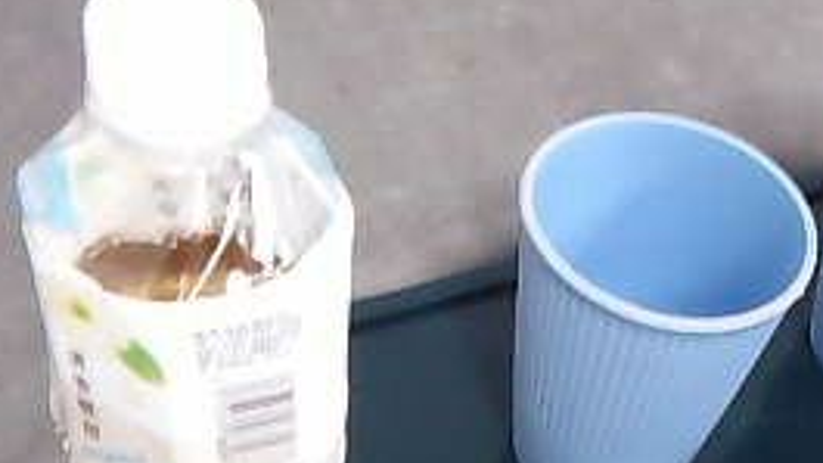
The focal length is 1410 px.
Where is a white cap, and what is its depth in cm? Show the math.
Location: (178, 76)
Endpoints: (85, 57), (265, 57)
Apparent size = 265 - 85 = 180 px
Physical size ≈ 3.1 cm
Depth = focal length * physical size / apparent size = 1410 * 3.1 / 180 = 24.3 cm
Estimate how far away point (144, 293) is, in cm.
26.8
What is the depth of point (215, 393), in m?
0.285
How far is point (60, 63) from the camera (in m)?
0.536
